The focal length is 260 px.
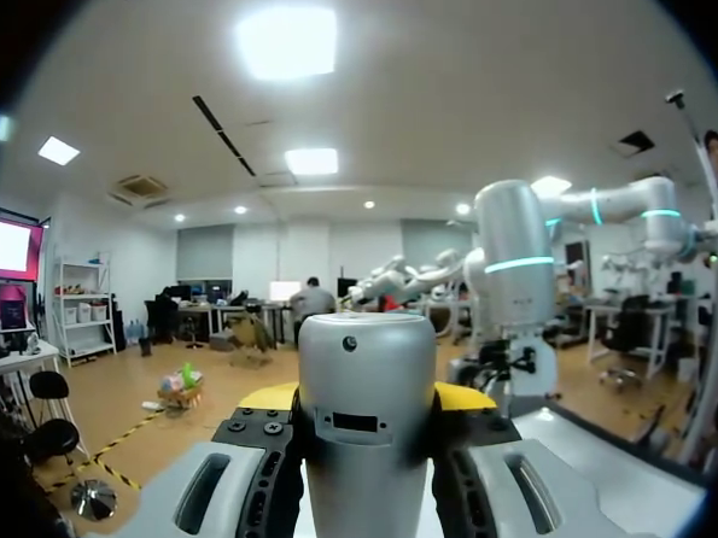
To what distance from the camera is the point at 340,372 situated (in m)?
0.071

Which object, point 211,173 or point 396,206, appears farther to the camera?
point 396,206

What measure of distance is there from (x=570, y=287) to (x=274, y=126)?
4.709 meters

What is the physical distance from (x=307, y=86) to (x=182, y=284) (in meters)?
4.790

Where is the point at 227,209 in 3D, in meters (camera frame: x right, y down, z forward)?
(-2.374, -1.082, 4.095)

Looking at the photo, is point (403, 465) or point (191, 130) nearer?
point (403, 465)

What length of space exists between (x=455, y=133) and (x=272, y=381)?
134.92 inches

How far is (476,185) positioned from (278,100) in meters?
3.077

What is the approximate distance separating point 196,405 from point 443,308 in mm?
4066

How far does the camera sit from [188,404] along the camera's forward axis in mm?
1685

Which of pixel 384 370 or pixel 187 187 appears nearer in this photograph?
pixel 384 370

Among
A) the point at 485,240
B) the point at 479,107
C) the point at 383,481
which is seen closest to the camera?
the point at 383,481

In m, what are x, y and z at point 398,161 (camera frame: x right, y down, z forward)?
(0.489, -1.367, 3.002)

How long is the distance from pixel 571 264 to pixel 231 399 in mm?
6029

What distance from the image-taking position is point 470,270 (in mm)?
395

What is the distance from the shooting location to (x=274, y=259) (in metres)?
4.670

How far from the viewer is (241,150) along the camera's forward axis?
2486 mm

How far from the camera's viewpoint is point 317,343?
0.076 metres

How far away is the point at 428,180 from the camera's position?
354.5 cm

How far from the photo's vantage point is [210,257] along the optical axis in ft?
15.194

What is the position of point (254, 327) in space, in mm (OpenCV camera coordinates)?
(-1385, 758, 3104)

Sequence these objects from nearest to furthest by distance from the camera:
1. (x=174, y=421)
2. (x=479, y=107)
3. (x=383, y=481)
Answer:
(x=383, y=481) < (x=174, y=421) < (x=479, y=107)

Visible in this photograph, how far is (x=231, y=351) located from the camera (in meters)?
3.801
